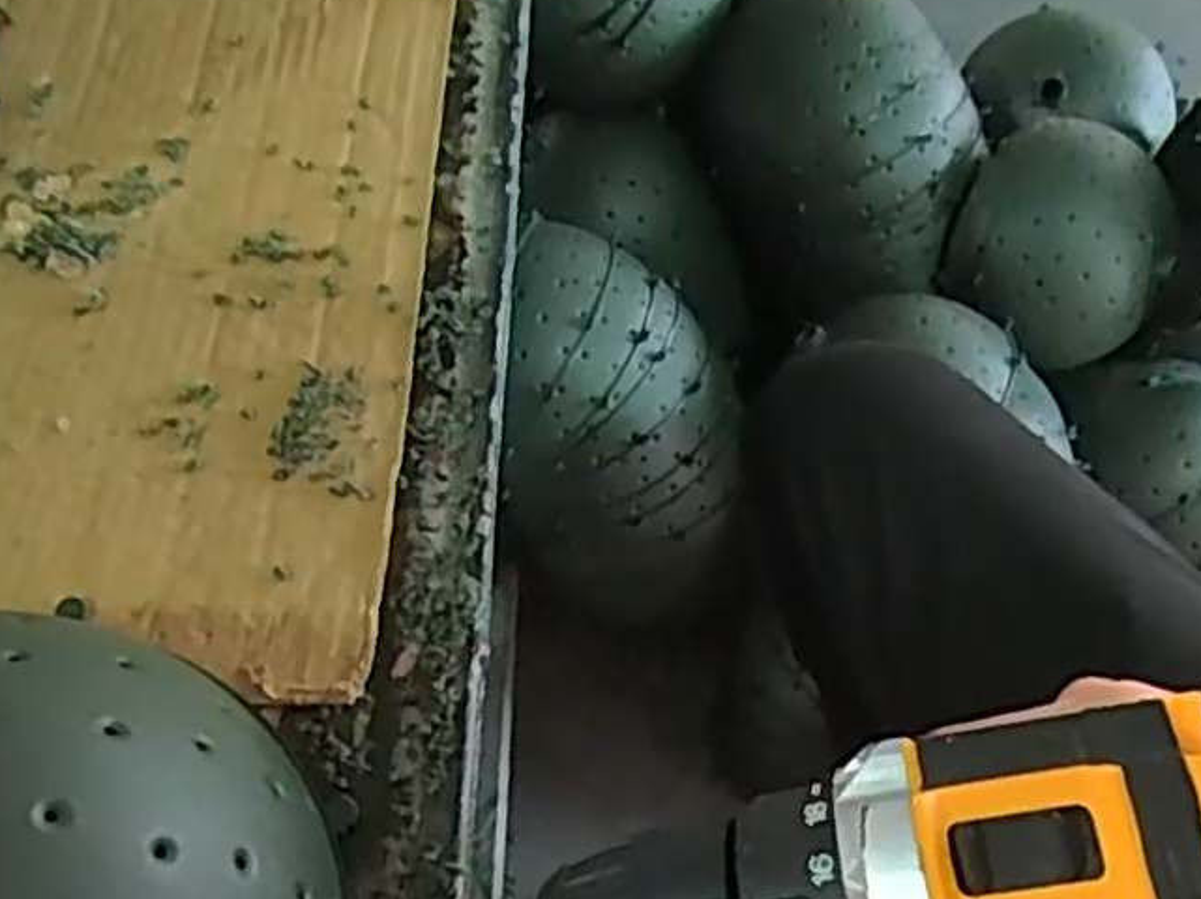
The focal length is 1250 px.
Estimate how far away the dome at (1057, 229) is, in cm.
101.8
